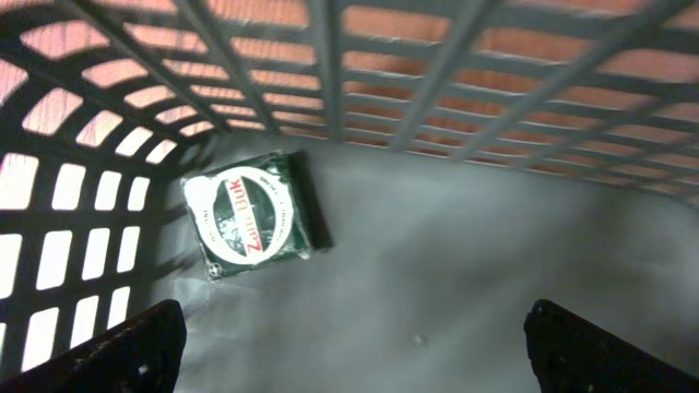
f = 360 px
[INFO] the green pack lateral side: Left
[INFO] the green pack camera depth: 20.4 cm
